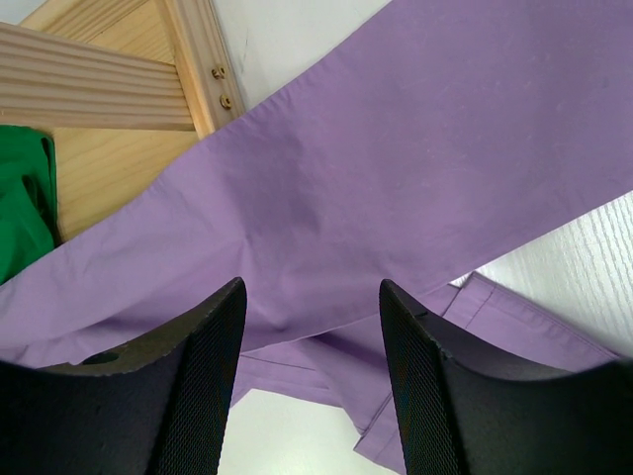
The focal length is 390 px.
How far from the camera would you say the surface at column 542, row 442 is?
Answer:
0.046 m.
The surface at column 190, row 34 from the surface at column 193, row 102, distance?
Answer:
About 0.049 m.
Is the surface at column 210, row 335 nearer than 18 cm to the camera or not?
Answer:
yes
